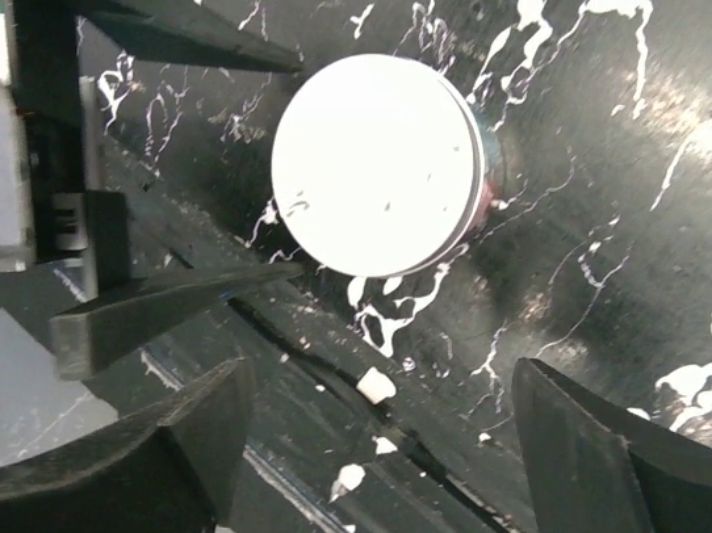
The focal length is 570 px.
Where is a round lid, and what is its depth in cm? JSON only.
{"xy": [375, 185], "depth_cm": 21.2}
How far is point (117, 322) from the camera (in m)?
0.190
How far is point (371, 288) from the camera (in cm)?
29.3
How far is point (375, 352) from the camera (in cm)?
30.6
